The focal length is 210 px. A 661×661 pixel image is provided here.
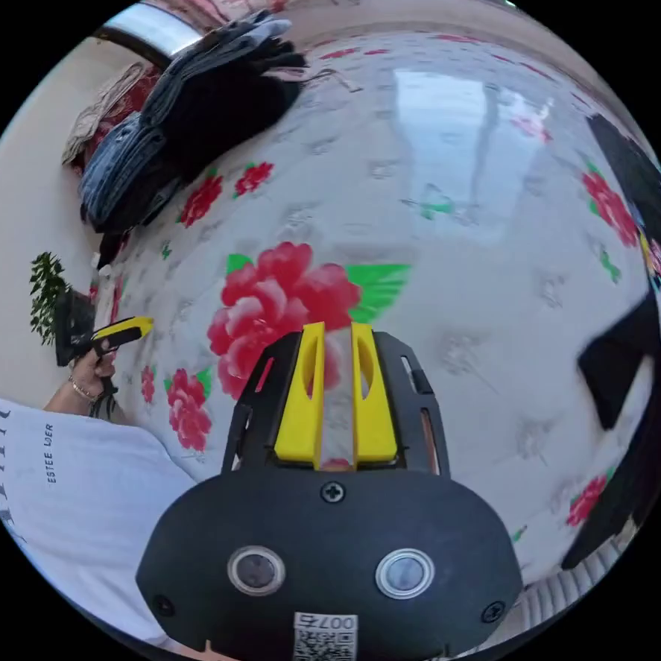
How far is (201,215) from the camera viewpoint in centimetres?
33.6

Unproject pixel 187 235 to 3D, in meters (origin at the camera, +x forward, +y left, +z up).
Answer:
(0.345, 0.296, 0.198)

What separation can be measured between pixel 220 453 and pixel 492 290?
15.09 inches

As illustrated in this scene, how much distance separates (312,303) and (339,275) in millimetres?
41

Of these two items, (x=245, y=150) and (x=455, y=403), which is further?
(x=245, y=150)

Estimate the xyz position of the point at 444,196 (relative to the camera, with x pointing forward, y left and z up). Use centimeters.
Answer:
(18.1, -12.5, 14.6)

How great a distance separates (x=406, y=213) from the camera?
7.66 inches

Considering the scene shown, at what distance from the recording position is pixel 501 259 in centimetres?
15.3

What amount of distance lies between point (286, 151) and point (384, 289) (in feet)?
1.016

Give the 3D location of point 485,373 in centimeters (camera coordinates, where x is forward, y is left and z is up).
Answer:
(14.7, -13.2, -3.6)

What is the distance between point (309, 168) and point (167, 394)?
452 millimetres

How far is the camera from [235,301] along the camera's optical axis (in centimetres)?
26.2

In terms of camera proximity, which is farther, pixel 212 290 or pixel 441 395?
pixel 212 290

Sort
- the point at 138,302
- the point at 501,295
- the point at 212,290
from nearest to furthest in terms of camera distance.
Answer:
the point at 501,295, the point at 212,290, the point at 138,302

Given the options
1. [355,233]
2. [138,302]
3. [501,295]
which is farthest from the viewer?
[138,302]

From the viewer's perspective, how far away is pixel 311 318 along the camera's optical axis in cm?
21.6

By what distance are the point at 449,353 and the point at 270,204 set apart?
297 mm

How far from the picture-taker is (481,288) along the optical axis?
0.517 ft

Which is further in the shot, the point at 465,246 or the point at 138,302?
the point at 138,302

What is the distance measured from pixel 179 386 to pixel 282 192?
352mm

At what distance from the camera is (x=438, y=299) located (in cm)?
17.3

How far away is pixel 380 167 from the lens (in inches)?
8.34

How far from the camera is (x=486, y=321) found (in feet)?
0.497
